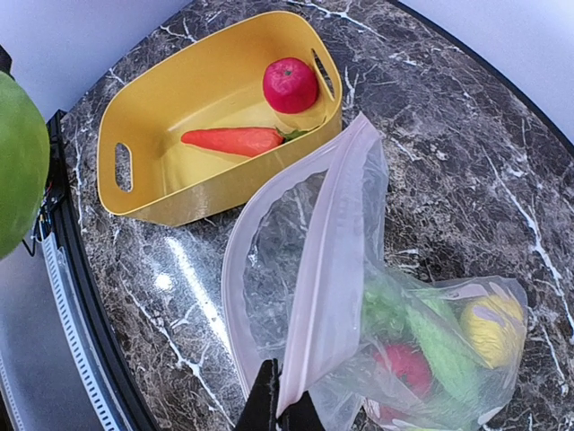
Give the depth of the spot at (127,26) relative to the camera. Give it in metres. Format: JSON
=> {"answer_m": 0.586}
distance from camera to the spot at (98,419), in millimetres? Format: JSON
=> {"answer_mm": 381}
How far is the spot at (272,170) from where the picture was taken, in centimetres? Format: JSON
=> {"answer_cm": 31.3}
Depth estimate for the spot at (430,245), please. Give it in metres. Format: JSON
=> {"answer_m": 0.323}
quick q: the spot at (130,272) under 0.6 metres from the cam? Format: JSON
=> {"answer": true}
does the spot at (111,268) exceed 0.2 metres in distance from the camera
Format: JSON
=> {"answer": true}
